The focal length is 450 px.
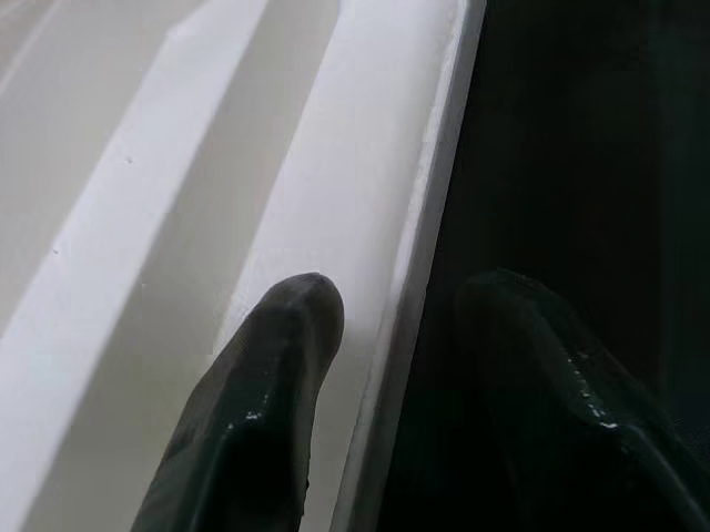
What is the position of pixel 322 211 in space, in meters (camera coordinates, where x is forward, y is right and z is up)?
(0.150, -0.013, 0.018)

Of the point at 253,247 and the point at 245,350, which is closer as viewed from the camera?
the point at 245,350

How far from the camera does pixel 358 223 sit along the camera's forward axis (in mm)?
142

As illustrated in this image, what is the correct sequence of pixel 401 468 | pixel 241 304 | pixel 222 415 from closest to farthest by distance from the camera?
pixel 222 415 → pixel 401 468 → pixel 241 304

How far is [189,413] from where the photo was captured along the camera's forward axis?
6.1 cm

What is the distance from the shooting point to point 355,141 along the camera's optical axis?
15.9 cm

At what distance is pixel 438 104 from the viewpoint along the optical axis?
0.139m

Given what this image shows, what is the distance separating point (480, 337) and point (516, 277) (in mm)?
13

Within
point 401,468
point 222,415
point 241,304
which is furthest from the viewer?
point 241,304

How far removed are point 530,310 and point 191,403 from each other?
0.054m

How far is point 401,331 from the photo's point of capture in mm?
101

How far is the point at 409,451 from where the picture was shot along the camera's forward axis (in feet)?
0.285

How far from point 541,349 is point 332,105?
0.131 metres

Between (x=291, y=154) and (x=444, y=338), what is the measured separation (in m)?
0.098

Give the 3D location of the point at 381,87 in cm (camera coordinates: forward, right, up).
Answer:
(16.4, 0.7, 6.6)

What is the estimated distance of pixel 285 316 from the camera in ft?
0.241

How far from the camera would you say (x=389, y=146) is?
150mm

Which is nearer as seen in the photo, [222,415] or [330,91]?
[222,415]

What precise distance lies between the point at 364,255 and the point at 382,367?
0.141 ft

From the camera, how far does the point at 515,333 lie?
7.3cm

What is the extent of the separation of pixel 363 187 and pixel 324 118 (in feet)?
0.124

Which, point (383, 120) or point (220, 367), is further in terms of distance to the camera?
point (383, 120)

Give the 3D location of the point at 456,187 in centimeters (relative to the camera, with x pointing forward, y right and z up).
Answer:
(12.5, 2.7, 2.2)
